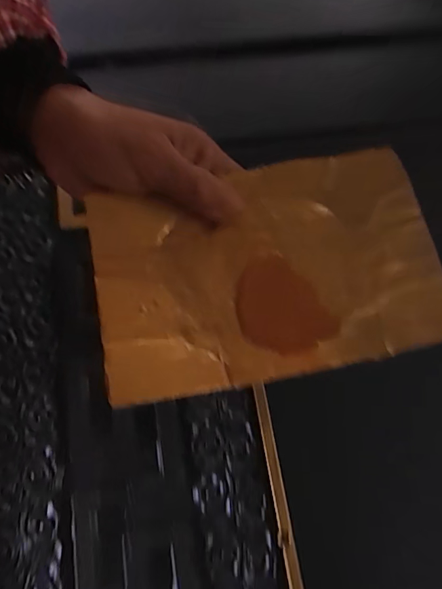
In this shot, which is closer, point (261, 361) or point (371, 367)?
point (261, 361)

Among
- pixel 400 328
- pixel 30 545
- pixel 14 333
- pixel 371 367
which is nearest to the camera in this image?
pixel 400 328

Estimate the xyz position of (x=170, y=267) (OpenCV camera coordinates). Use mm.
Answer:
(-26, -14, 217)

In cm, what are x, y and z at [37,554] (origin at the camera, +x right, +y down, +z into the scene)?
(-15.1, 21.3, 34.3)

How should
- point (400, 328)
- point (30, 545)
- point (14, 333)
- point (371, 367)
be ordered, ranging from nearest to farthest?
point (400, 328)
point (30, 545)
point (14, 333)
point (371, 367)

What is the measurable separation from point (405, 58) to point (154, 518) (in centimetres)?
60.1

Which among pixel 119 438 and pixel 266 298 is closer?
pixel 266 298

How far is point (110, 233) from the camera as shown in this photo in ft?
0.71

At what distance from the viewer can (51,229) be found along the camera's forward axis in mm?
440

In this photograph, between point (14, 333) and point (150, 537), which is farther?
point (14, 333)

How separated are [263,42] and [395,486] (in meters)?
0.78

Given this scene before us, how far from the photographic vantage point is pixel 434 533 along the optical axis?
0.74 m

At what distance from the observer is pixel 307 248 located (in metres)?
0.22

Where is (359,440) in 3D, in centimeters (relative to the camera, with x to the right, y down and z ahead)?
(27.7, 29.2, 83.4)

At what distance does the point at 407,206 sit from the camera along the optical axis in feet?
0.70

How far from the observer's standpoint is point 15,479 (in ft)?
1.17

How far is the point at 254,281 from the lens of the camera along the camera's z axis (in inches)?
8.60

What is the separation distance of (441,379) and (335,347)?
0.74 m

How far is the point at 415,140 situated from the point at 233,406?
0.43 m

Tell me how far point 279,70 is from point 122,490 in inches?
20.47

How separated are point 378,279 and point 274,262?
0.05 meters

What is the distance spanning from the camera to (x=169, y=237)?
223mm

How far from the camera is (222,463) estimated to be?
371 millimetres
